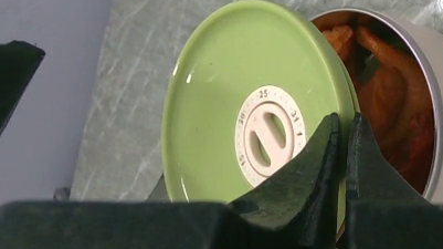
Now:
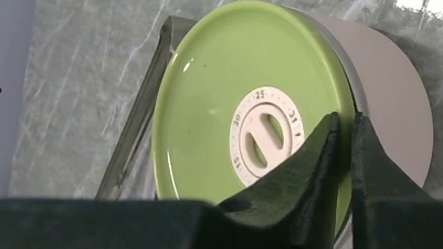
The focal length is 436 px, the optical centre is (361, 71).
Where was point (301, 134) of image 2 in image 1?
moved
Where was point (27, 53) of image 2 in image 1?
[102, 33]
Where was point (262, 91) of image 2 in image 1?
moved
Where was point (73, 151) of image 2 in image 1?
[141, 126]
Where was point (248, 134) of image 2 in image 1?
moved
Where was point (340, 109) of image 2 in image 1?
moved
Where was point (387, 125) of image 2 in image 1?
out of view
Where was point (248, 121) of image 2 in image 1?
moved
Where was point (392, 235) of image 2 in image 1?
on the gripper
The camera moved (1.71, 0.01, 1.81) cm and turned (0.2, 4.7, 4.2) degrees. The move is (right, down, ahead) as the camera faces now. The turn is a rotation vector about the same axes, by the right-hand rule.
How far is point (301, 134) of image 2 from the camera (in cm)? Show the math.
Same point in image 1: it moved, so can't triangulate
Depth ~ 16.1 cm
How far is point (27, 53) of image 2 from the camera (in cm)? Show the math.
Same point in image 1: (102, 33)
Lens distortion: too large to triangulate
Depth ~ 54.6 cm
